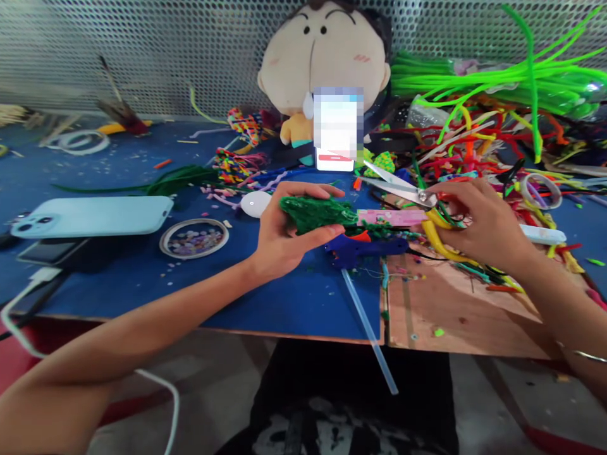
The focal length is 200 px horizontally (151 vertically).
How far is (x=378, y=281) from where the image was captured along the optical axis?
244mm

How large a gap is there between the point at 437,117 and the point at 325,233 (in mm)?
392

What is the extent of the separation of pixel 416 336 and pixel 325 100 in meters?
0.446

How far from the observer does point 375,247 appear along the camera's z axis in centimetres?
25.1

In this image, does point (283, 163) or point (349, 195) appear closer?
point (349, 195)

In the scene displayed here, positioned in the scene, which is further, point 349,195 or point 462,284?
point 349,195

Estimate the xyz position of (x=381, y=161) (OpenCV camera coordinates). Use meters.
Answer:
(0.140, -0.158, 0.347)

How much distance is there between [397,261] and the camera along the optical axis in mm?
263

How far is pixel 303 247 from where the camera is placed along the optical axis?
0.166 meters

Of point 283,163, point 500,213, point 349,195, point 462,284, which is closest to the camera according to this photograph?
point 500,213

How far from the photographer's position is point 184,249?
0.325 meters

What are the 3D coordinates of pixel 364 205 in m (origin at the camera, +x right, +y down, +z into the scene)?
(0.104, -0.051, 0.335)

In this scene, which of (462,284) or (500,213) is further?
(462,284)

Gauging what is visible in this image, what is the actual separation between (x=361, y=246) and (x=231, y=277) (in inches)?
6.01

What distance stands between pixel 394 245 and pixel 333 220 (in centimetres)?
13.8

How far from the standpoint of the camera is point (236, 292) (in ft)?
0.691

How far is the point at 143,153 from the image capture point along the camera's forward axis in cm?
53.8

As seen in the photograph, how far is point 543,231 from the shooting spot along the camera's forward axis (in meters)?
0.239

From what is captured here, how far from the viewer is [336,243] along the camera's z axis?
0.269 m

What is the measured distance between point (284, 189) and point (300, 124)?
32.2 cm

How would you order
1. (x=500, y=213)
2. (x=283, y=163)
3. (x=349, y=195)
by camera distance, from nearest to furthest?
(x=500, y=213) → (x=349, y=195) → (x=283, y=163)

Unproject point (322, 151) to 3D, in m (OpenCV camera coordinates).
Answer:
(0.037, -0.192, 0.384)

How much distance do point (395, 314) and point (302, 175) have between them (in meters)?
0.342
